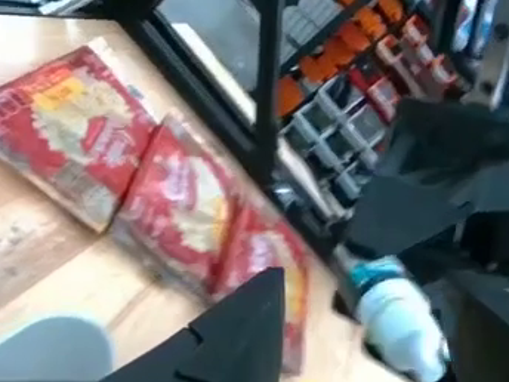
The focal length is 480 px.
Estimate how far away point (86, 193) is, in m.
0.302
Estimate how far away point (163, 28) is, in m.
0.545
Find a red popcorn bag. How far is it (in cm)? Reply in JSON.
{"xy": [62, 122], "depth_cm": 32.0}
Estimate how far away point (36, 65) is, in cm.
35.5
